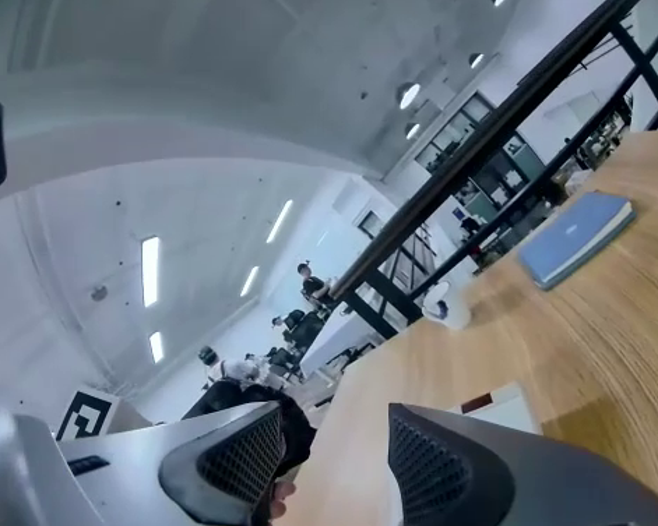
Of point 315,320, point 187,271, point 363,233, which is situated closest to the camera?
point 315,320

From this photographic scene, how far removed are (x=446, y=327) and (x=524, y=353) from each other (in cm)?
22.6

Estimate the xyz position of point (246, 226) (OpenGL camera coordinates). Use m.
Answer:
(-1.797, 0.822, -4.548)

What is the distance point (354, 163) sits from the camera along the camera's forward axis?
3610 mm

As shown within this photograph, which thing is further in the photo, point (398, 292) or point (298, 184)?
point (298, 184)

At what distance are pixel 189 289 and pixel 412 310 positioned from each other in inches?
181.38

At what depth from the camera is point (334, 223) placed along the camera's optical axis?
5.033 metres

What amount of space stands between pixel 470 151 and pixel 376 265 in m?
0.461

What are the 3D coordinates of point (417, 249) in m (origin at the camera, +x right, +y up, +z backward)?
(1.010, 0.181, -2.344)

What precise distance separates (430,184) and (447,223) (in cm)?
556.1

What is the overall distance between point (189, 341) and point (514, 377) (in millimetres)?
5929

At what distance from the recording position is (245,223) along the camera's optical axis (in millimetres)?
4471

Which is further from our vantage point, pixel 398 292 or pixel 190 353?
pixel 190 353

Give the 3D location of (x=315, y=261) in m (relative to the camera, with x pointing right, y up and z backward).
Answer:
(-0.349, 0.038, -5.276)

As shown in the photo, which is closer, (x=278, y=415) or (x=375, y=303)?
(x=278, y=415)

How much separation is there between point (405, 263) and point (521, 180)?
5.567 meters

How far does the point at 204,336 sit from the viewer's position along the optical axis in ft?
15.383

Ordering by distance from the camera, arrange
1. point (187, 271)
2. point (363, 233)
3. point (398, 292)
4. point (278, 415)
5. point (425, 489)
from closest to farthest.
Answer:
point (425, 489), point (278, 415), point (398, 292), point (187, 271), point (363, 233)

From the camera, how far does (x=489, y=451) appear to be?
40mm

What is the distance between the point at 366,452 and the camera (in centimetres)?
31.5

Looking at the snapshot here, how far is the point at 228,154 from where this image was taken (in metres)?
1.374

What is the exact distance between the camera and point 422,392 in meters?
0.339

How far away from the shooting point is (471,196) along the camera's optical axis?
5.144 m
